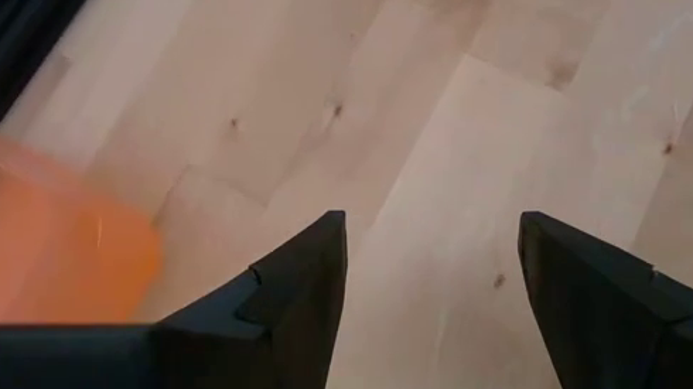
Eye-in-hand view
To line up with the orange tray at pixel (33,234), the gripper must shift left.
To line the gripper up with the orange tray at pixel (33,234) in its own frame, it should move 7 inches left and 2 inches down.
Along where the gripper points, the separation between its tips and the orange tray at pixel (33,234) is 4 inches.
